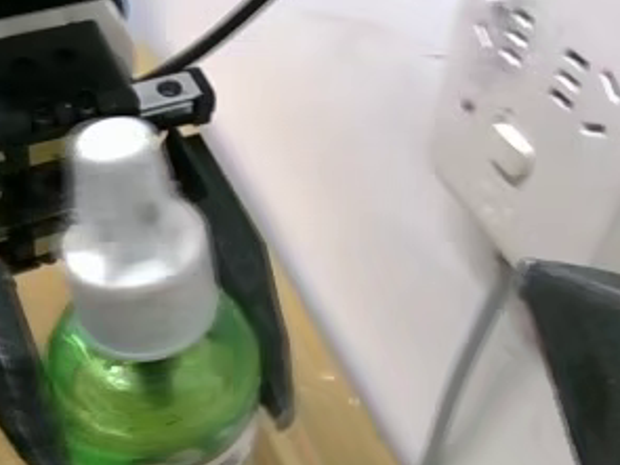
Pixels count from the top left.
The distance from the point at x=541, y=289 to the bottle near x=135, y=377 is eight centimetres.
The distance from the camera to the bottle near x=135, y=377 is sixteen centimetres.
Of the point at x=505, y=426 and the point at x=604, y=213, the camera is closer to the point at x=604, y=213.
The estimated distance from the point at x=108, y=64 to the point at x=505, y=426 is twenty-five centimetres.
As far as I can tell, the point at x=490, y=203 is twenty-eight centimetres from the camera.
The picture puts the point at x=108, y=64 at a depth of nineteen centimetres.
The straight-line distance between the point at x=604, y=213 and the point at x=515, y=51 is five centimetres.
